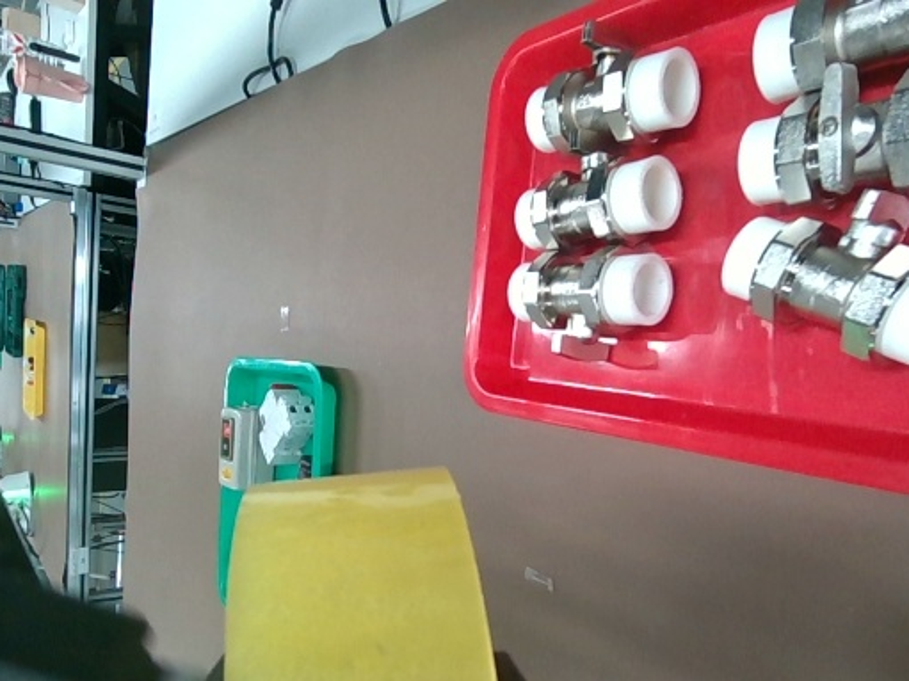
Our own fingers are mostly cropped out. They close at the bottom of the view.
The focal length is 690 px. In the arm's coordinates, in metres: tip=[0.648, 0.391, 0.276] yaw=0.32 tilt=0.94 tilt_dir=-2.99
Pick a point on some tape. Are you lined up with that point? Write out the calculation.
Tape: at (358, 660)
Spot straight below the gripper: (859, 552)
Gap right in the picture ~ 0.033 m (as if seen from straight overhead; perspective puts the point's pixel left of the landing spot)
Gap up in the picture ~ 0.017 m (as if seen from straight overhead; perspective puts the point's pixel below the landing spot)
Picture right, in the arm's axes = (cos(yaw), sin(yaw)) = (cos(0.32), sin(0.32)) = (0.949, 0.315)
Picture up, in the arm's axes = (-sin(yaw), cos(yaw)) = (-0.315, 0.949)
Move = gap right * picture right + gap up * picture up = 0.033 * (0.949, 0.315) + 0.017 * (-0.315, 0.949) = (0.026, 0.027) m
New position = tip + move = (0.648, 0.391) + (0.026, 0.027) = (0.674, 0.418) m
Distance to move = sqrt(0.026**2 + 0.027**2) = 0.037 m
Lined up (within 0.02 m)? 0.037 >= 0.02, so no
